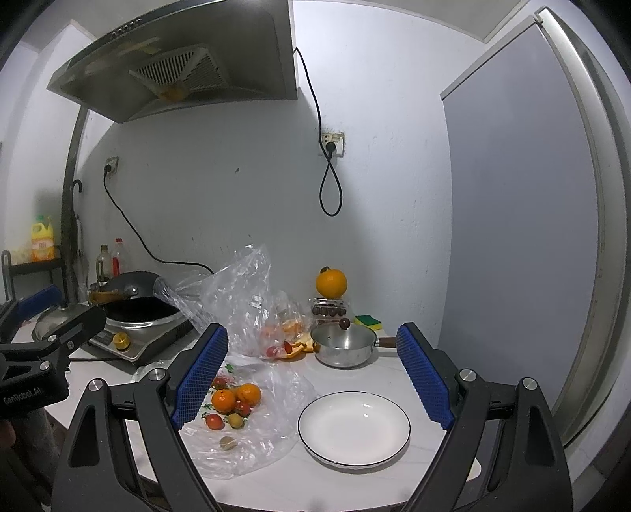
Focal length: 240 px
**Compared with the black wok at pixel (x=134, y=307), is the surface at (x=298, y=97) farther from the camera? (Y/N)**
Y

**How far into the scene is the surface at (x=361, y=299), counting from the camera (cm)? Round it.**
85 cm

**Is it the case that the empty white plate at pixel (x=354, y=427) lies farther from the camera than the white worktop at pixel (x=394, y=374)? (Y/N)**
N

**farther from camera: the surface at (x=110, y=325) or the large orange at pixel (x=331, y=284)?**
the large orange at pixel (x=331, y=284)

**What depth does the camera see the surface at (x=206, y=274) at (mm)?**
751 mm

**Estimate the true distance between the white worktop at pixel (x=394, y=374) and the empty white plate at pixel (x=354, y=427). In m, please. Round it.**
0.21 m

